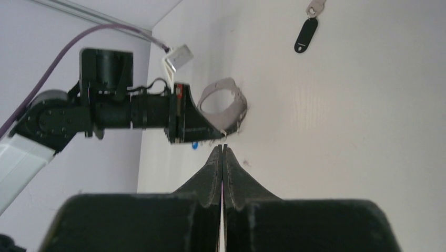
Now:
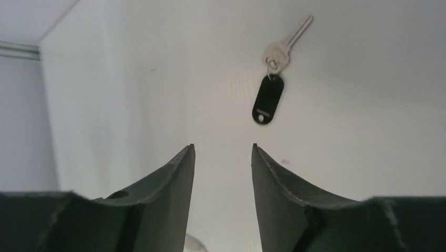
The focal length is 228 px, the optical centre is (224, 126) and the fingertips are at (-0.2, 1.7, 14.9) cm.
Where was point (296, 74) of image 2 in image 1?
[326, 16]
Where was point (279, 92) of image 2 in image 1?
[314, 29]
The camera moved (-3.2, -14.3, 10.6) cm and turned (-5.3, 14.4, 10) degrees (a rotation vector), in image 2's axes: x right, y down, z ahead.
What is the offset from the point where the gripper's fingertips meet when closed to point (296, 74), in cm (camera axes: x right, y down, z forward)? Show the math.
Same point in image 1: (326, 16)
Lens distortion: small
With the camera's turn undone = (326, 16) rotated by (5.3, -14.4, -10) degrees = (245, -14)
Disparity in y = -14 − 74 = -88 px
Pixels from centre = -14 − 126 = -140 px
Depth = (focal length × move down − pixels from centre × move ahead) / disparity = (228 × (-14.3) − (-140) × 10.6) / (-88) = (-3260.4 − (-1484)) / (-88) = -1776.4 / (-88) = 20.2 cm
Right of the camera = (x − centre x) × depth / focal length = (296 − 224) × 20.2 / 228 = 6.4 cm
Down from the camera = (y − centre y) × depth / focal length = (74 − 126) × 20.2 / 228 = -4.6 cm
From the fingertips = (right, down, depth) − fingertips = (6.4, -4.6, 20.2) − (-0.2, 1.7, 14.9) = (6.6, -6.3, 5.3) cm
If I closed now, would that point be between the fingertips? no
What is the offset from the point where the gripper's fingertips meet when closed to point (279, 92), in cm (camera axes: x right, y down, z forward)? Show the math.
Same point in image 1: (314, 29)
Lens distortion: small
With the camera's turn undone = (314, 29) rotated by (5.3, -14.4, -10) degrees = (236, 0)
Disparity in y = 0 − 92 = -92 px
Pixels from centre = 0 − 126 = -126 px
Depth = (focal length × move down − pixels from centre × move ahead) / disparity = (228 × (-14.3) − (-126) × 10.6) / (-92) = (-3260.4 − (-1335.6)) / (-92) = -1924.8 / (-92) = 20.9 cm
Right of the camera = (x − centre x) × depth / focal length = (279 − 224) × 20.9 / 228 = 5.0 cm
Down from the camera = (y − centre y) × depth / focal length = (92 − 126) × 20.9 / 228 = -3.1 cm
From the fingertips = (right, down, depth) − fingertips = (5.0, -3.1, 20.9) − (-0.2, 1.7, 14.9) = (5.2, -4.8, 6.0) cm
If I closed now, would that point be between the fingertips? no
